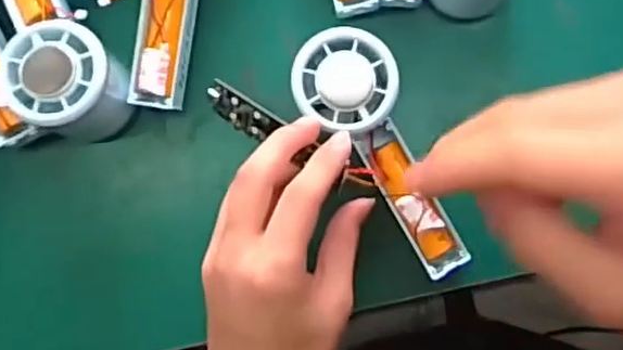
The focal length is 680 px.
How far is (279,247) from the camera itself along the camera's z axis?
0.323 metres

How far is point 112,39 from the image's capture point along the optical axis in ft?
1.334

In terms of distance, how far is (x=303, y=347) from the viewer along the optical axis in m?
0.339

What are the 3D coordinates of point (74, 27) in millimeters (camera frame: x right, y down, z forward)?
(-127, -81, 385)

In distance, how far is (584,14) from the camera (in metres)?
0.420

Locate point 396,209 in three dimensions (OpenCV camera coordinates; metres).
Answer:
(0.050, 0.020, 0.391)

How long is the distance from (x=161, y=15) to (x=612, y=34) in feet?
0.909

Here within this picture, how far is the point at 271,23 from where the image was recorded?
43.7 centimetres

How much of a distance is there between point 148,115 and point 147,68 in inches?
1.66

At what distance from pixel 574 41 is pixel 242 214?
0.238 metres

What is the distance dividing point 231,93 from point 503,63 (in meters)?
0.169

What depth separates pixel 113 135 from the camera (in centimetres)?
43.0

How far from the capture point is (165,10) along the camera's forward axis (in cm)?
40.3

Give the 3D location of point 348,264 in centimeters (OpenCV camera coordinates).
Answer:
(2.1, 4.7, 36.4)

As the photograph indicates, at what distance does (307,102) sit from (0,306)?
24.0 centimetres

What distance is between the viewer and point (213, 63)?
1.412ft

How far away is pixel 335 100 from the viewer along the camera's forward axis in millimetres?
367
